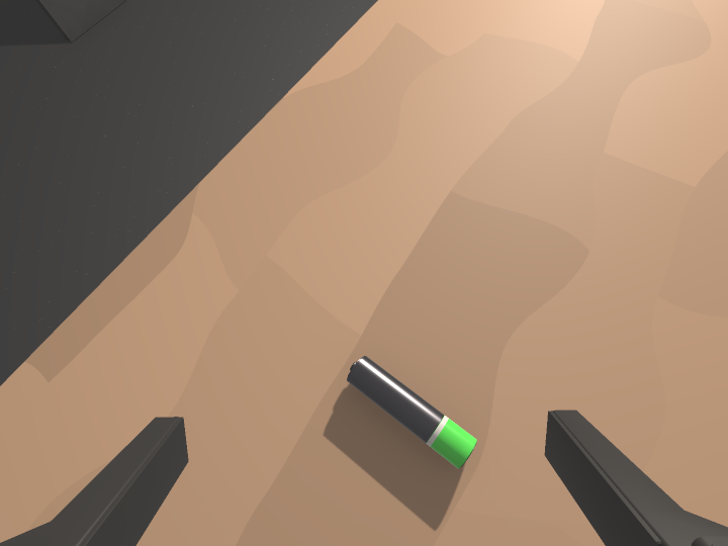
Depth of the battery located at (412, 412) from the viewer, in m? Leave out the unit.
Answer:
0.13
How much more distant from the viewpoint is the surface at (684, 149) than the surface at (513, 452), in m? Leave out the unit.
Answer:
0.04
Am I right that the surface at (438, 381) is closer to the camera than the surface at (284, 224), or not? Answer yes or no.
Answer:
yes
